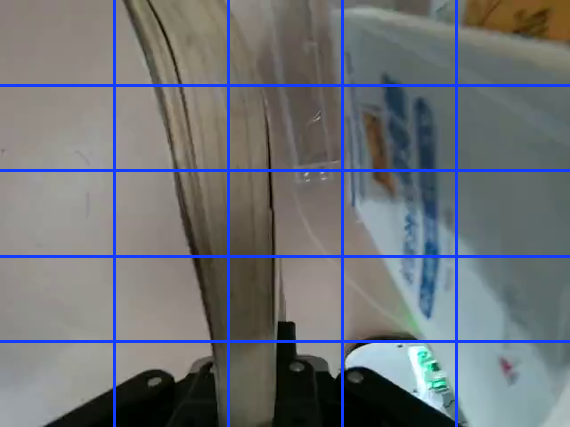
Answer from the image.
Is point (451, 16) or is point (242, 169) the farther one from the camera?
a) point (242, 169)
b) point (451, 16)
b)
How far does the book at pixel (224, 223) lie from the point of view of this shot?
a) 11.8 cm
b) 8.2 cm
b)
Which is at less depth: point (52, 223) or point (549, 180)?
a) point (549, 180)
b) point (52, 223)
a)
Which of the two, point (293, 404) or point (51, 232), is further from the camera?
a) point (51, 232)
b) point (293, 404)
a)
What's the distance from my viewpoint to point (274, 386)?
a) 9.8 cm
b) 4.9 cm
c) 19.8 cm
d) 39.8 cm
a)
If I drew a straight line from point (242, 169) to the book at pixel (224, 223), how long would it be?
1.4 cm
